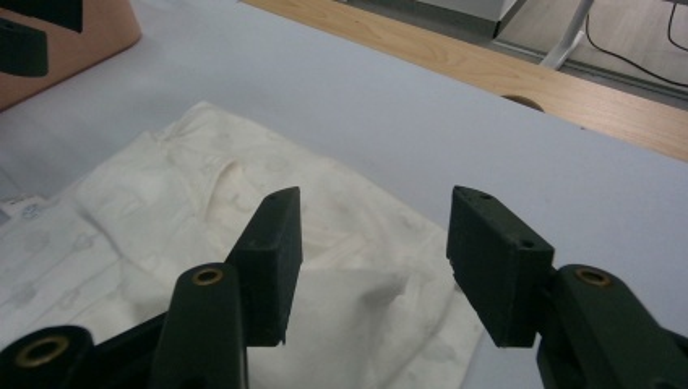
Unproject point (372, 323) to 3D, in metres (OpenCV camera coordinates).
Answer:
(0.015, 0.069, 0.186)

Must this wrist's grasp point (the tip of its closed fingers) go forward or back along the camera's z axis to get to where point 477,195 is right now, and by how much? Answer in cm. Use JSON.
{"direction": "back", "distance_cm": 1.8}

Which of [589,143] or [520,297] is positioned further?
[589,143]

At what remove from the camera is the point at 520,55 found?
1.44m

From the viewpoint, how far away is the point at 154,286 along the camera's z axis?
202mm

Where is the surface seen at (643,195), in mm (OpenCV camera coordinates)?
(200, 1, 233)

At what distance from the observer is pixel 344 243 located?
216 millimetres

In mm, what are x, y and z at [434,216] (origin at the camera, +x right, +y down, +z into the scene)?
(59, 15, 229)

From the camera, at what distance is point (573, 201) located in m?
0.23

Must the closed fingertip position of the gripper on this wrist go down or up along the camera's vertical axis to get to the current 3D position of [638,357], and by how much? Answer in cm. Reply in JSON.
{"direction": "down", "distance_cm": 1.7}

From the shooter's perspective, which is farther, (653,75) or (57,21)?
(653,75)

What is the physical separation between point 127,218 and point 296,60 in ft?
0.69

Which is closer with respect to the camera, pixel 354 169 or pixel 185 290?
pixel 185 290

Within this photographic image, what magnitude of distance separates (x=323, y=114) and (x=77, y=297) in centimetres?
20.9

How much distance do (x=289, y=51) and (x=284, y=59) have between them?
0.01m

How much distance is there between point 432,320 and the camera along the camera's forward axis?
0.19m

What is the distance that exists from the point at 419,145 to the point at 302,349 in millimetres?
168

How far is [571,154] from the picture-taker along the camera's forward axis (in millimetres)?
258

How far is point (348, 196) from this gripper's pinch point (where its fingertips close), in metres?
0.13

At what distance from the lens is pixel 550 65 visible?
1341mm

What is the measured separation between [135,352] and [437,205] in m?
0.20

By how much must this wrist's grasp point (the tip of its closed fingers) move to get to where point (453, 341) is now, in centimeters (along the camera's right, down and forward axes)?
(4.8, 6.9, 6.7)

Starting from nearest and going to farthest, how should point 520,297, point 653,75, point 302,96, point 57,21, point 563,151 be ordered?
point 520,297
point 57,21
point 563,151
point 302,96
point 653,75

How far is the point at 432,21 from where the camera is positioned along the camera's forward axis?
162.3cm

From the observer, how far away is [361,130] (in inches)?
11.11

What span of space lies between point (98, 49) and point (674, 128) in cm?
53.3

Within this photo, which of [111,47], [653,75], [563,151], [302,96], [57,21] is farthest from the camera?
[653,75]
